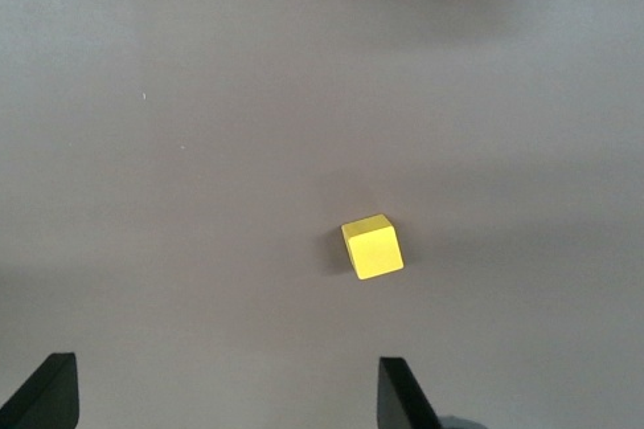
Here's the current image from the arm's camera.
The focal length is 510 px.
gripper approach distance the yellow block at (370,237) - 35.8cm
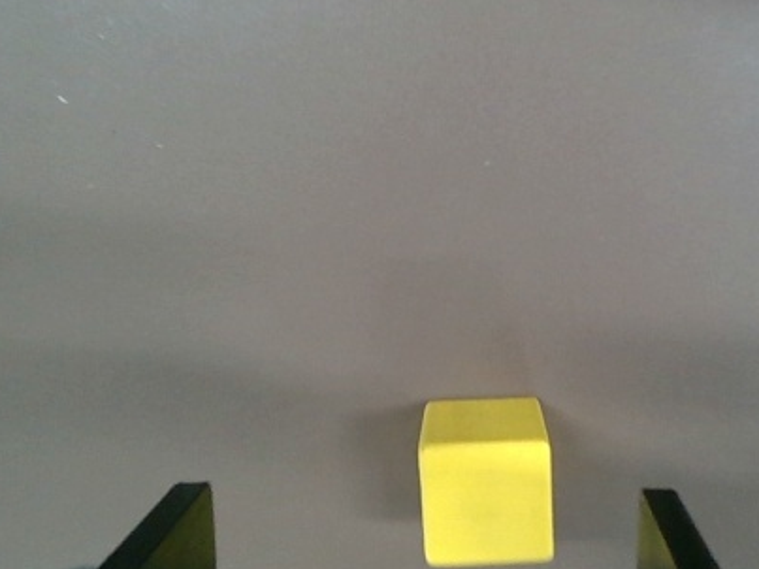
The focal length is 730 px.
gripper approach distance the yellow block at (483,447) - 10.2cm
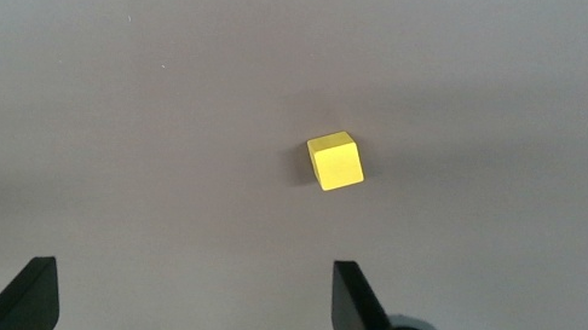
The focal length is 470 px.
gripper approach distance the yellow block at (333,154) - 35.7cm
